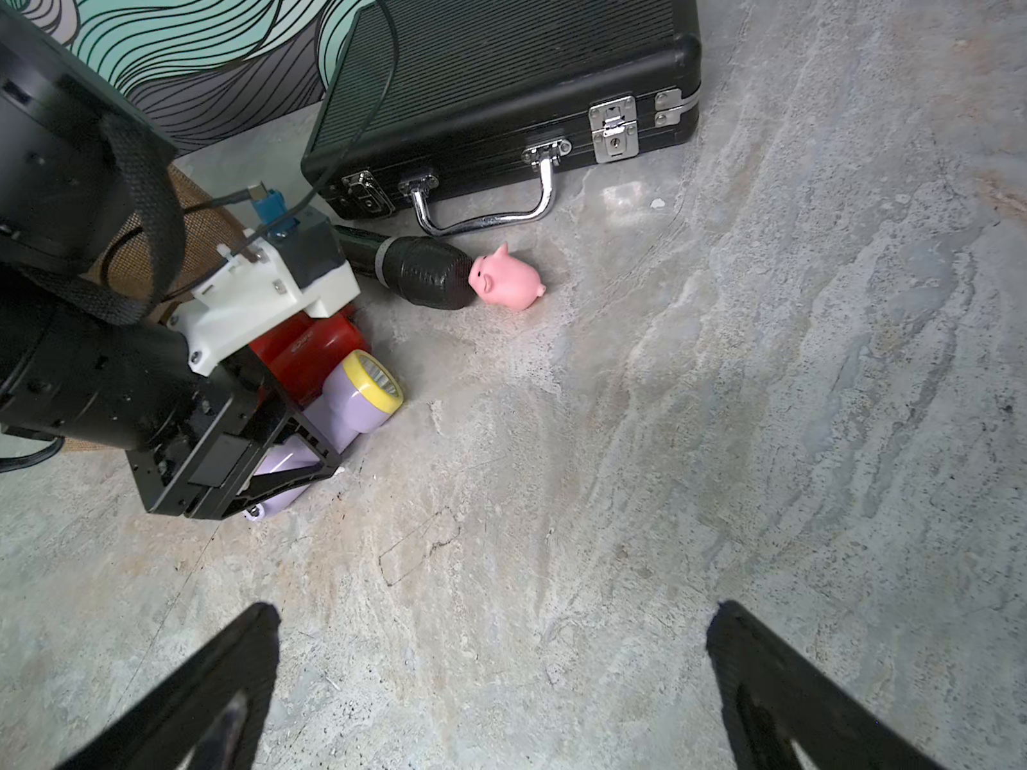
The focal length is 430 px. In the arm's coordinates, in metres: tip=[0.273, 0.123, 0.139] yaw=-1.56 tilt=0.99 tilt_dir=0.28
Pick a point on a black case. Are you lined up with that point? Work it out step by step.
Black case: at (508, 70)
Going straight down, the gripper lands at: (588, 623)
Gap right in the image ~ -0.014 m
Gap up in the image ~ 0.317 m
Image right, in the arm's axes = (cos(yaw), sin(yaw)) = (cos(-1.56), sin(-1.56)) = (0.011, -1.000)
Image up, in the arm's axes = (-sin(yaw), cos(yaw)) = (1.000, 0.011)
Move = gap right * image right + gap up * image up = -0.014 * (0.011, -1.000) + 0.317 * (1.000, 0.011) = (0.317, 0.017) m
Goal = tip + move = (0.273, 0.123) + (0.317, 0.017) = (0.590, 0.140) m
Length of the move = sqrt(0.317**2 + 0.017**2) = 0.317 m
Lined up (within 0.02 m)? 0.317 >= 0.02, so no
